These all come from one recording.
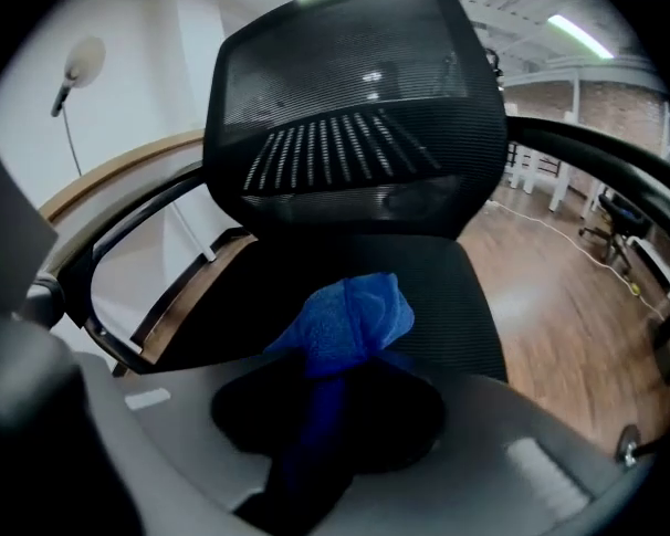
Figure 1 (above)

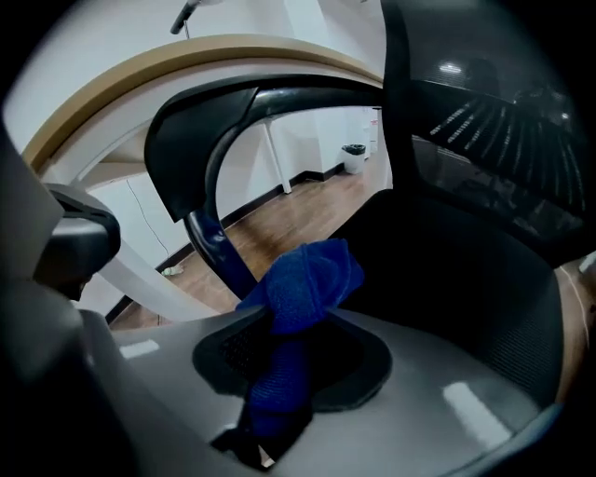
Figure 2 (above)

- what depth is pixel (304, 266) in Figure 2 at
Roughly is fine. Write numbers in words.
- Four inches.
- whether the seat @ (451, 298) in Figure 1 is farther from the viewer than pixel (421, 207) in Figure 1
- No.
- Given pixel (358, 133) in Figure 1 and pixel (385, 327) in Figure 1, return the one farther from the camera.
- Pixel (358, 133) in Figure 1.
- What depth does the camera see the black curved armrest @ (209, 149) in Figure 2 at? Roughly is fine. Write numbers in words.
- Three inches.
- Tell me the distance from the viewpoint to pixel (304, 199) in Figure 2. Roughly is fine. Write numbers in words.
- Forty-nine inches.
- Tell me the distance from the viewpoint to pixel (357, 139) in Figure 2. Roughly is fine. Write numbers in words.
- Fifty-eight inches.
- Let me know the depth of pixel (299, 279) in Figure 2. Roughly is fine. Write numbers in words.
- Four inches.
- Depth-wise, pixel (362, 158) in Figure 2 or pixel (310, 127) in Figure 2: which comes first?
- Pixel (310, 127) in Figure 2.
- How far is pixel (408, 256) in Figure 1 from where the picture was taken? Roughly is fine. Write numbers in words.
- Ten inches.
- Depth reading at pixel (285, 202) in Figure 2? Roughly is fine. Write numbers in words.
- Fifty inches.
